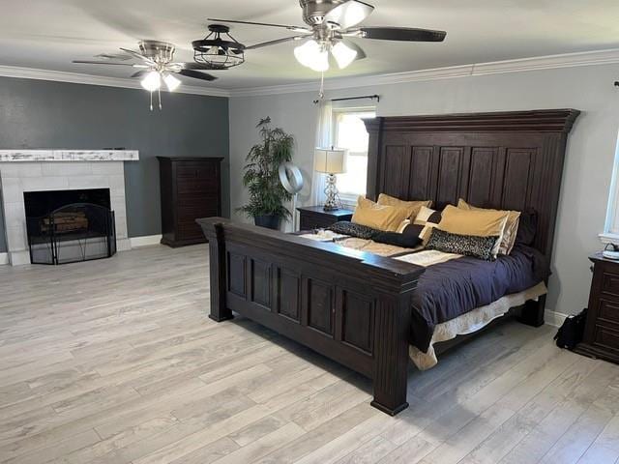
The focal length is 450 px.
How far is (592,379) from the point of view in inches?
123

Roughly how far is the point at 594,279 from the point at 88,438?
11.7 feet

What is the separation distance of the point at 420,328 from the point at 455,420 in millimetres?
585

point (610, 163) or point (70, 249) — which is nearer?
point (610, 163)

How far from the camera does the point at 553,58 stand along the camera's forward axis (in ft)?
12.5

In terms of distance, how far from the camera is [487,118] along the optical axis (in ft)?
13.8

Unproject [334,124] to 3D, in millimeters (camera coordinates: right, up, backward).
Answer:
(327, 1428, -5930)

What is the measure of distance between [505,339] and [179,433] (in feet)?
8.83

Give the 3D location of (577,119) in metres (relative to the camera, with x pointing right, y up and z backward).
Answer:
(2.27, 0.95, -3.78)

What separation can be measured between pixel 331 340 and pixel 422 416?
0.75 m

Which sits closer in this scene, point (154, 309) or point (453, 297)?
point (453, 297)

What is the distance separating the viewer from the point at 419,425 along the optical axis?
2572 mm

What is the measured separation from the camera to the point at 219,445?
7.80ft

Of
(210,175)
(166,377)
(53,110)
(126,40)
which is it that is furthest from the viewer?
(210,175)

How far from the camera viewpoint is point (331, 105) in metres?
5.82

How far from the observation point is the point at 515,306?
3.74 m

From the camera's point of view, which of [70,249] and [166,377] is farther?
[70,249]

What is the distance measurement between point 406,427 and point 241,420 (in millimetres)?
949

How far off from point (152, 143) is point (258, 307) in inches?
160

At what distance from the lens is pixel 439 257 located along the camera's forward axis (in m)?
3.67

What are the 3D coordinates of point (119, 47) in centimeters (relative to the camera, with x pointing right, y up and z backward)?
(-166, 160, -390)

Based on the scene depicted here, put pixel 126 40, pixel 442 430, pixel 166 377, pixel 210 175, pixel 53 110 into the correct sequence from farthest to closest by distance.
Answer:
1. pixel 210 175
2. pixel 53 110
3. pixel 126 40
4. pixel 166 377
5. pixel 442 430

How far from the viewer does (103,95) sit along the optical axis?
6.12 metres
